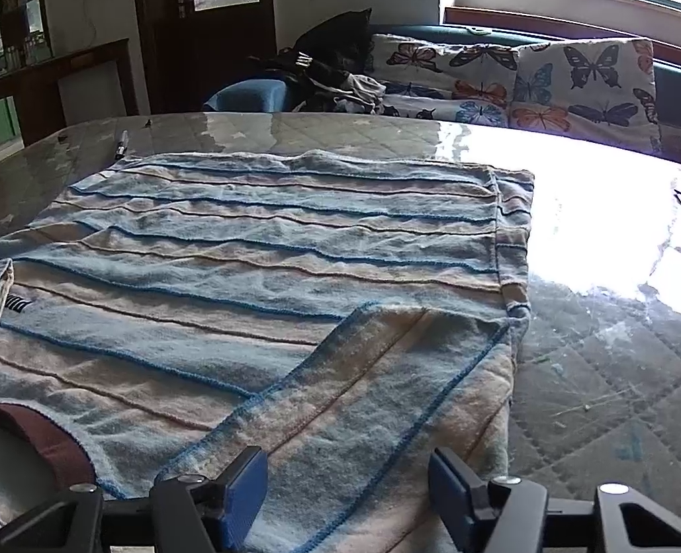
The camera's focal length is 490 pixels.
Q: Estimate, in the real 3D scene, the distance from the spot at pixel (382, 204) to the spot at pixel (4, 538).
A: 33.5 centimeters
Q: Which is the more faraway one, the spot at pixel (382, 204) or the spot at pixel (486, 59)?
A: the spot at pixel (486, 59)
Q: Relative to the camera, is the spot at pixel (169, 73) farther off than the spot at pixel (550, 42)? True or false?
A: true
